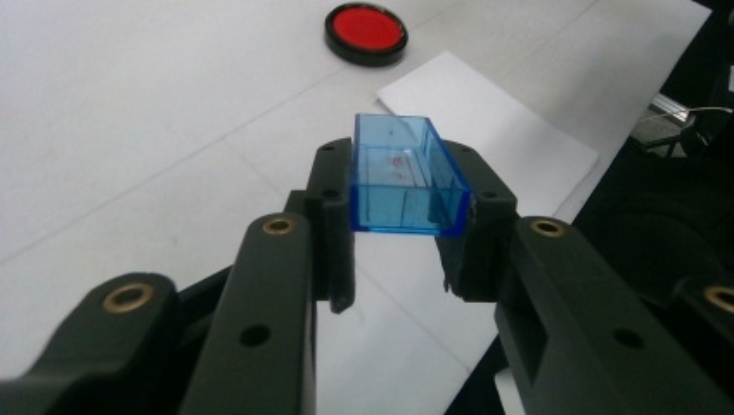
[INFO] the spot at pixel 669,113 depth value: 132.5 centimeters
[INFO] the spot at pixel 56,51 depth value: 25.3 centimeters
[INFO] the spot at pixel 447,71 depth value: 31.1 centimeters
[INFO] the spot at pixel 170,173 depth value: 21.9 centimeters
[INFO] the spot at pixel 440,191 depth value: 8.6 centimeters
